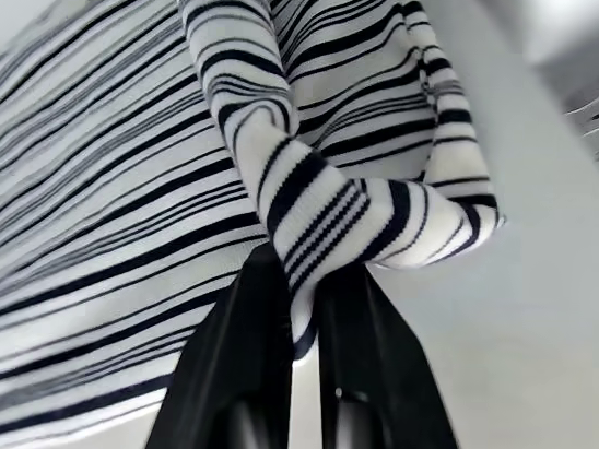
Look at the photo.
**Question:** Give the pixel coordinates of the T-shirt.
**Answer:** (324, 212)

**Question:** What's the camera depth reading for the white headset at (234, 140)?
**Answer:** no white headset in this image

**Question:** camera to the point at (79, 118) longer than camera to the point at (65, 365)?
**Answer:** yep

